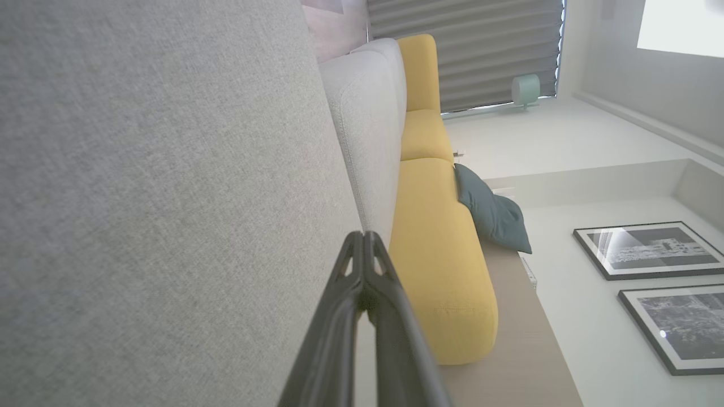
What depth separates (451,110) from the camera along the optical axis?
3.509 metres

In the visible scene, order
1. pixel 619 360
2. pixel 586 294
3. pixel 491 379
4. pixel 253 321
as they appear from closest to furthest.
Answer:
pixel 253 321 < pixel 491 379 < pixel 619 360 < pixel 586 294

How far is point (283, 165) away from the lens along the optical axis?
0.233 metres

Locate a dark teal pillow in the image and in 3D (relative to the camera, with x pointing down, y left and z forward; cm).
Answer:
(492, 212), at (-1.7, -62.2, 130.4)

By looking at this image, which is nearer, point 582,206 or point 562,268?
point 562,268

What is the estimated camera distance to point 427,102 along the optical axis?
258.2cm

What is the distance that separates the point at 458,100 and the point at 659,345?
3.104 meters

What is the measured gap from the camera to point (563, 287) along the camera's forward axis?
1381mm

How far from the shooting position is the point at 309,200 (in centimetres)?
27.2

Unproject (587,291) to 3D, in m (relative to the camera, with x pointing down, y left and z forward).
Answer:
(0.375, -1.122, 1.331)

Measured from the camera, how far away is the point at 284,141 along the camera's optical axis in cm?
23.9

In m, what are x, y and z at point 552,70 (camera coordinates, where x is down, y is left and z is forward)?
(-1.681, -2.206, 3.104)

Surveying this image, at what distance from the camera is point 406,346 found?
6.0cm

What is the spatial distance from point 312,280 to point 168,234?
14.8 centimetres

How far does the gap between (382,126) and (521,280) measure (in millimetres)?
874

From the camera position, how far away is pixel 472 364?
89.9 cm

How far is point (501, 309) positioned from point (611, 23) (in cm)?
326.0

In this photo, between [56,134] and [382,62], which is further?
[382,62]
